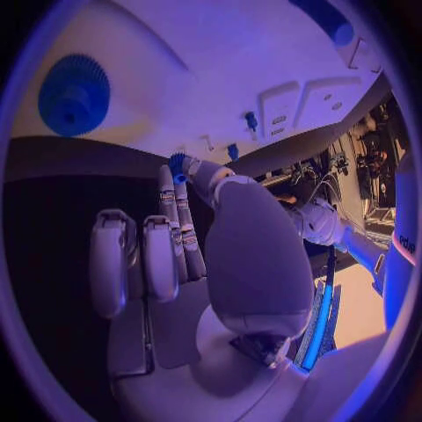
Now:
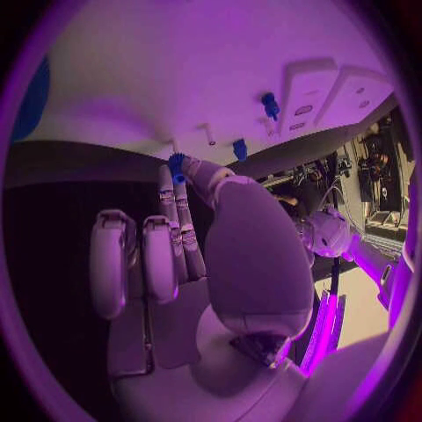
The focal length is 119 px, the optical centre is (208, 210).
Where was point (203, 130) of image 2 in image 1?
[204, 139]
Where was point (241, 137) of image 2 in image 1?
[233, 142]
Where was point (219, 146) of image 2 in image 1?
[216, 150]
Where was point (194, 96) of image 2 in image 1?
[198, 119]
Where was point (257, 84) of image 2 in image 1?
[239, 108]
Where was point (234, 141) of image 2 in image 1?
[228, 146]
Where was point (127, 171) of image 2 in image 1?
[145, 169]
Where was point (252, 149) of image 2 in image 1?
[244, 151]
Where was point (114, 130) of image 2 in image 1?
[143, 139]
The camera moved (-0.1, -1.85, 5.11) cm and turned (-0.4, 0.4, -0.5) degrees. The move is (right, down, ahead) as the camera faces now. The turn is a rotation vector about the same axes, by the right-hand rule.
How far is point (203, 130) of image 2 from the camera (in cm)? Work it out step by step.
In image 1: (204, 139)
Lens distortion: too large to triangulate
Estimated depth ~ 12.0 cm
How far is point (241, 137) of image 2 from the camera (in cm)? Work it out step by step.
In image 1: (233, 142)
Lens distortion: too large to triangulate
Estimated depth ~ 15.4 cm
